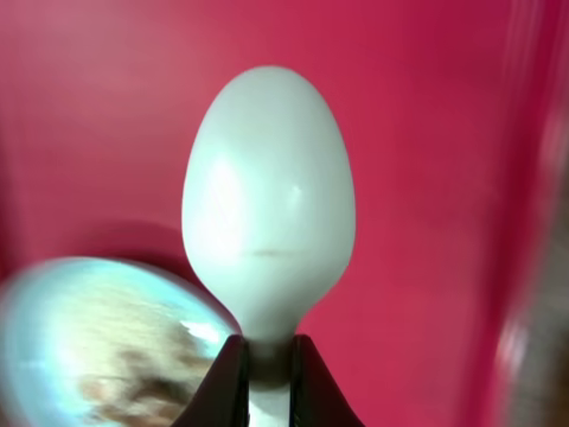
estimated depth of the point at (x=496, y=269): 0.187 m
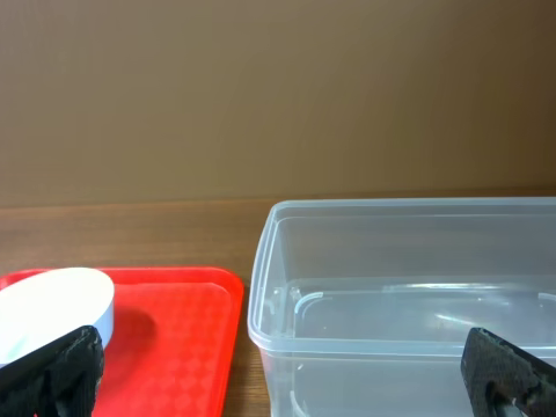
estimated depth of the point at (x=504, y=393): 0.077 m
